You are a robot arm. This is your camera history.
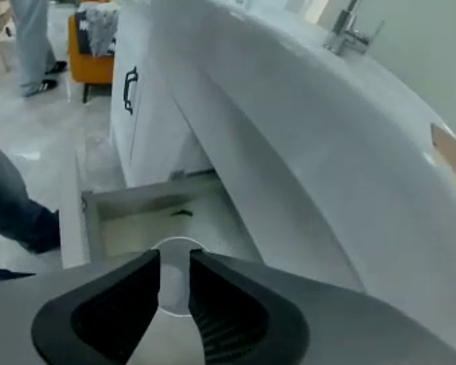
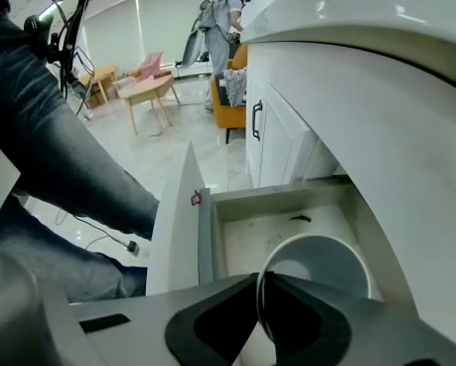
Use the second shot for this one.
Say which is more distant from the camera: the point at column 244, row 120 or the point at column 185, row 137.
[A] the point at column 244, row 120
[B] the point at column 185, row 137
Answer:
[B]
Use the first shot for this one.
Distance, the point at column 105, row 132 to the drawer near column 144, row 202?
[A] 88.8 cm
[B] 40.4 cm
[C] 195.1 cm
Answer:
[A]
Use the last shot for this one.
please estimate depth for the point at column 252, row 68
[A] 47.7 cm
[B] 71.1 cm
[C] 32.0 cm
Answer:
[A]
